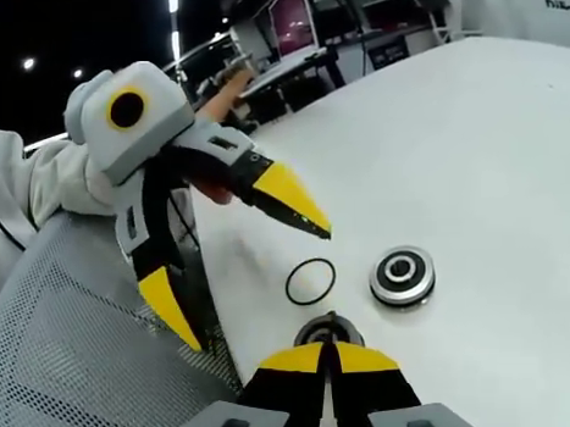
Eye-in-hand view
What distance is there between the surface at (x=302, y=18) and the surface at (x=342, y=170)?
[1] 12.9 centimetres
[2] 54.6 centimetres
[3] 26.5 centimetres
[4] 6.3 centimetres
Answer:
[2]
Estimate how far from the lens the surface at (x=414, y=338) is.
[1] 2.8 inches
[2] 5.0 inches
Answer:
[2]
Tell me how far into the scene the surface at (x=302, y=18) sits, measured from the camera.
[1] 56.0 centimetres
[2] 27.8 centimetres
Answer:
[1]
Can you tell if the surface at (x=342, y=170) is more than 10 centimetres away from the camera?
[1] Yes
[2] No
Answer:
[1]
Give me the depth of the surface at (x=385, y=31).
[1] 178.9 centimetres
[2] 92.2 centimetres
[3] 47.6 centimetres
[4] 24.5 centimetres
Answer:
[1]
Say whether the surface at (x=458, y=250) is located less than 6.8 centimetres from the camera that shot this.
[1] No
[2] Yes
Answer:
[1]
